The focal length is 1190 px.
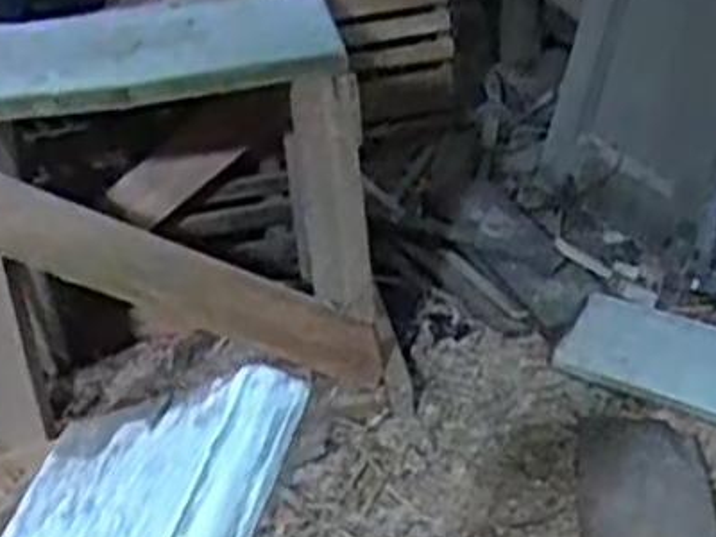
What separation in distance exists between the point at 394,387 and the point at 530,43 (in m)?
1.17

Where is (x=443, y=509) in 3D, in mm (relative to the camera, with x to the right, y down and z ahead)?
(65, 184, 909)

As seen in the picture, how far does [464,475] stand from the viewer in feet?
3.15

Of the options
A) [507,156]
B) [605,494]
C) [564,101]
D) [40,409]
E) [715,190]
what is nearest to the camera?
[605,494]

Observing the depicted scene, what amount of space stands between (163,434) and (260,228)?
90.0 centimetres

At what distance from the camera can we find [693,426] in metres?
0.97

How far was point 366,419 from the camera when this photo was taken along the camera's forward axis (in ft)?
3.28

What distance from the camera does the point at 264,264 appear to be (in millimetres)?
1243

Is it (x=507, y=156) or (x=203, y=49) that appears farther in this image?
(x=507, y=156)

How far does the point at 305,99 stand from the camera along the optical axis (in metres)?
0.90

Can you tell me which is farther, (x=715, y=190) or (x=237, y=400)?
(x=715, y=190)

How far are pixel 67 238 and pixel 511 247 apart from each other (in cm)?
46.4

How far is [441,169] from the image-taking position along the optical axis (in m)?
1.53

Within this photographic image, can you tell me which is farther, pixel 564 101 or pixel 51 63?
pixel 564 101

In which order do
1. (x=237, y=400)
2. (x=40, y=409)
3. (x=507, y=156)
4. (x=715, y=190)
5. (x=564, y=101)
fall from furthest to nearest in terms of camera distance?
(x=507, y=156) > (x=564, y=101) > (x=715, y=190) > (x=40, y=409) > (x=237, y=400)

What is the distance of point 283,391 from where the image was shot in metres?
0.31

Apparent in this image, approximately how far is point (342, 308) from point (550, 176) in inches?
20.81

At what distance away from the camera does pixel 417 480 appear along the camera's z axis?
3.064 feet

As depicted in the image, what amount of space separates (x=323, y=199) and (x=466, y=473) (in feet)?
0.82

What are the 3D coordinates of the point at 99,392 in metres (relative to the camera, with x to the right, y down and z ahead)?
(-0.241, 0.116, 1.120)

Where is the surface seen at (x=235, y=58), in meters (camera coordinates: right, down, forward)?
(-0.093, -0.160, 0.908)

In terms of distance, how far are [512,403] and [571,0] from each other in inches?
47.03

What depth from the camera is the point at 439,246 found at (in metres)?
1.26
